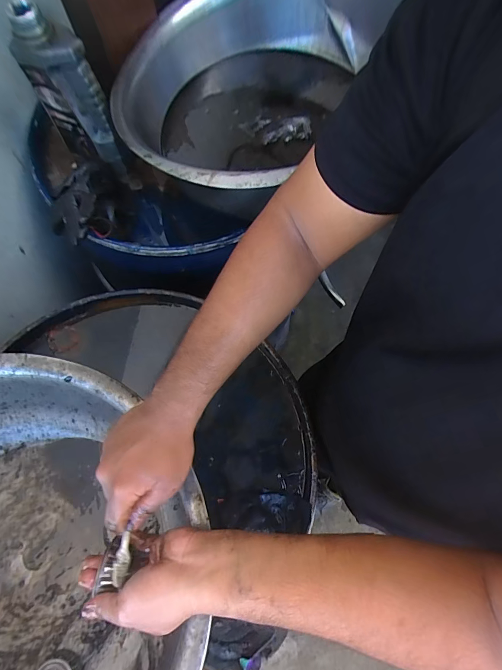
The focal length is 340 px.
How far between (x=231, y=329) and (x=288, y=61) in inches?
27.20

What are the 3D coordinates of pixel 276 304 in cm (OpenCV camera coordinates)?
(2.7, -2.7, 35.4)

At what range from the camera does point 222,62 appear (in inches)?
29.79

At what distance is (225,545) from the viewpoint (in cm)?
27.0

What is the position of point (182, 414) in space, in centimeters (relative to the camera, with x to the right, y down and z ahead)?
(-6.7, 8.2, 32.9)

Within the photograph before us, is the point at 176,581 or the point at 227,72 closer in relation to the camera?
the point at 176,581

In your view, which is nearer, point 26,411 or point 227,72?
point 26,411

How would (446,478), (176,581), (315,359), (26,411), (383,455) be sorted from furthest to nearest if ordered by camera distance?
(315,359), (26,411), (383,455), (176,581), (446,478)

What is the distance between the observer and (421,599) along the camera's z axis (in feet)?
0.737

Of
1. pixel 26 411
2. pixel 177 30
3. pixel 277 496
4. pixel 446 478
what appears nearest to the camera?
pixel 446 478

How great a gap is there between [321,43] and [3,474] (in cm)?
96.8

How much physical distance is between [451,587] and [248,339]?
26.6 centimetres

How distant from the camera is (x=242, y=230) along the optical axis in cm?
60.0

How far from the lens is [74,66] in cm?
54.2

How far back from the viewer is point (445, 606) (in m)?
0.218

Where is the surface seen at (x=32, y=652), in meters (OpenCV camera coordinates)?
(-0.283, 0.415, 0.396)

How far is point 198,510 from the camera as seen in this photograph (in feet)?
1.149

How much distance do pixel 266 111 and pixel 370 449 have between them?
0.638 m

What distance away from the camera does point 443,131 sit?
208 mm

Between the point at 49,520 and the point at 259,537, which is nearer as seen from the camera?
the point at 259,537

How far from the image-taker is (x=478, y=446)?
20.0 cm

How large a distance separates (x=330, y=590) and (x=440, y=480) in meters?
0.119

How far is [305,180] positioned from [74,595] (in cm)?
58.3
